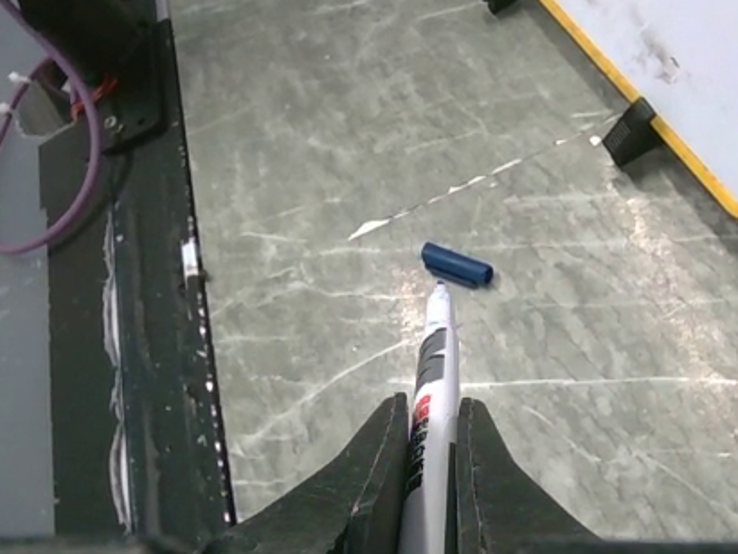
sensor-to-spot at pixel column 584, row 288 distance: 35.3 cm
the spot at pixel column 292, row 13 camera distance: 54.4 cm
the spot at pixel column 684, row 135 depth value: 33.2 cm
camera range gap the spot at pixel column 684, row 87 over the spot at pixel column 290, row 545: 25.7 cm
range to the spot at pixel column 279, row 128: 49.8 cm
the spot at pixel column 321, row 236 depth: 44.2 cm
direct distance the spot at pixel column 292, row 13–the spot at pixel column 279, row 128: 10.3 cm
